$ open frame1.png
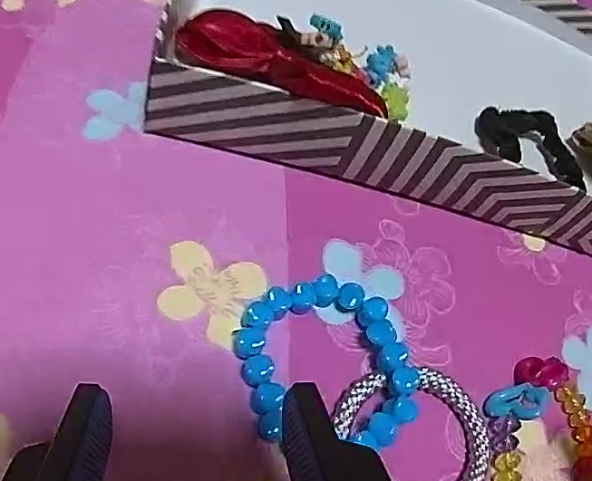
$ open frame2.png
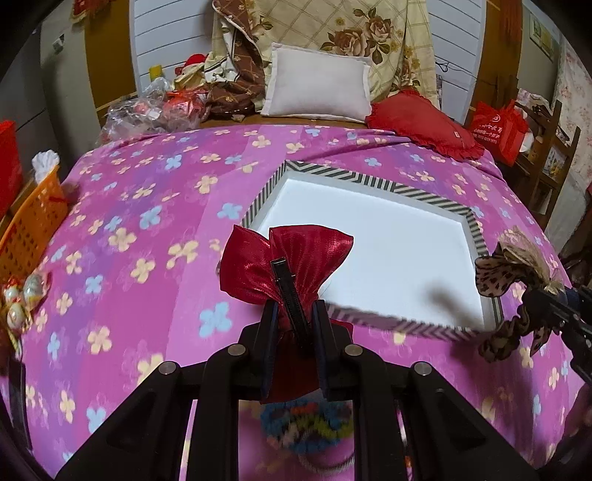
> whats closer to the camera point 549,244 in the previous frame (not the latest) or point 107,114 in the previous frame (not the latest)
Looks like point 107,114 in the previous frame (not the latest).
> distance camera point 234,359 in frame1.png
Somewhere near 16.9 cm.
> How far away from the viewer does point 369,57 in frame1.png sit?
Roughly 26.7 cm.
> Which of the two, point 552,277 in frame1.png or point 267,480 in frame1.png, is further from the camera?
Point 552,277 in frame1.png is farther.
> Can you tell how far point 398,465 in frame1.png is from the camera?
Its depth is about 16.5 cm.
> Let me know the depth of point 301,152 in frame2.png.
The camera is 40.8 cm from point 301,152 in frame2.png.
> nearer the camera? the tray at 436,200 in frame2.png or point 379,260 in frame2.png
Point 379,260 in frame2.png is closest.
